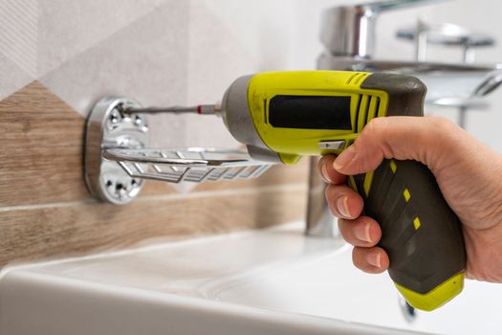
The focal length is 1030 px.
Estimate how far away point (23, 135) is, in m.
0.658
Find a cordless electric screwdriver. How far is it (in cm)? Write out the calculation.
Location: (385, 189)
Endpoints: (268, 74), (463, 283)
Size in the image = sqrt((463 - 268)^2 + (283 - 74)^2) = 286 px
Real size: about 17.0 cm
Depth = focal length * real size / size in the image = 1030 * 17.0 / 286 = 61.2 cm
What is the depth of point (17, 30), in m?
0.647
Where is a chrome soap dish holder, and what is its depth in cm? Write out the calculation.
Location: (141, 163)
Endpoints: (86, 145), (262, 172)
Size in the image = sqrt((262 - 86)^2 + (172 - 145)^2) = 178 px
Real size: about 12.4 cm
Depth = focal length * real size / size in the image = 1030 * 12.4 / 178 = 71.8 cm
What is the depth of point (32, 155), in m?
0.667
